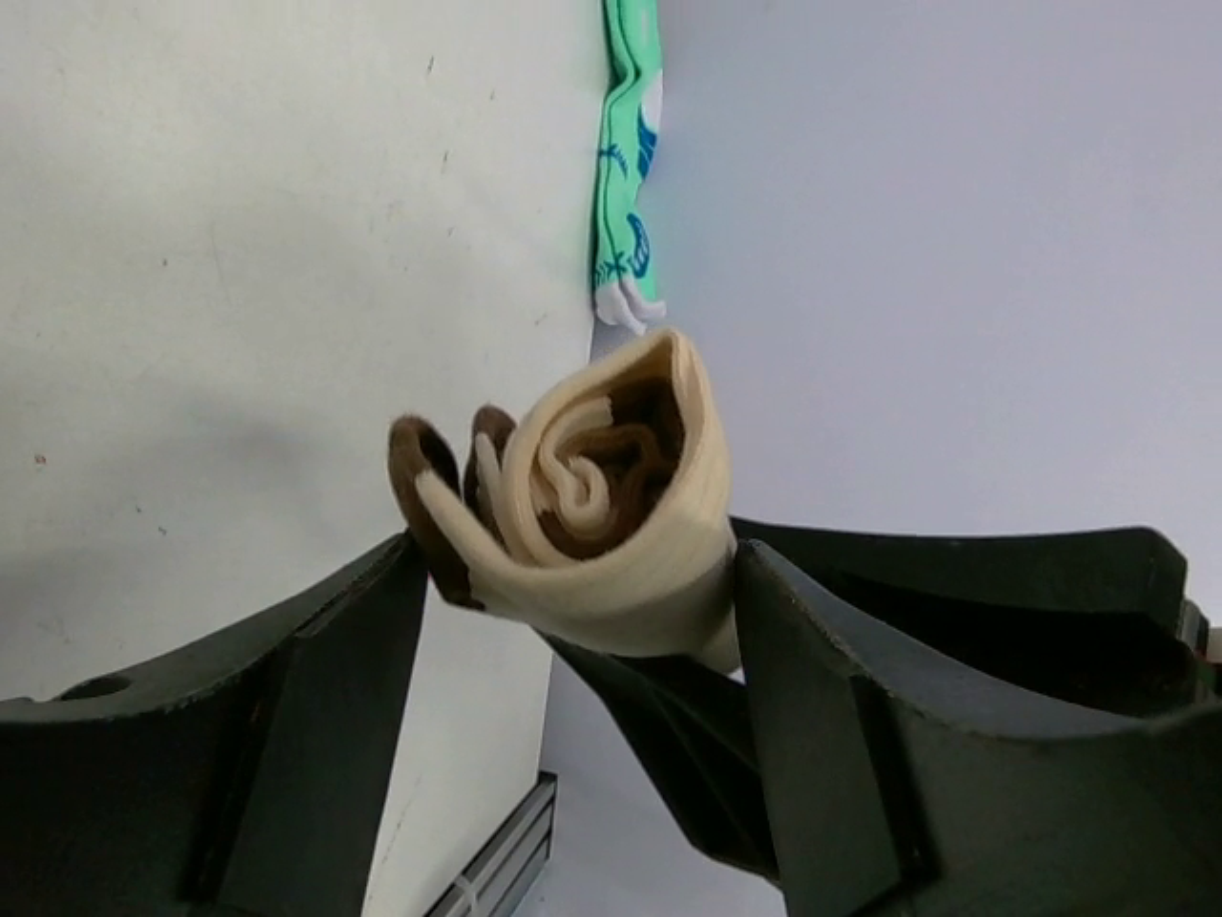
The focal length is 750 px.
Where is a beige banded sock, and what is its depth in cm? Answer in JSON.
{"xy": [583, 530], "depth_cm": 11.7}
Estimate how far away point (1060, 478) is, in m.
0.539
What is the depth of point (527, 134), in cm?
40.3
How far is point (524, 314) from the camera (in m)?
0.432
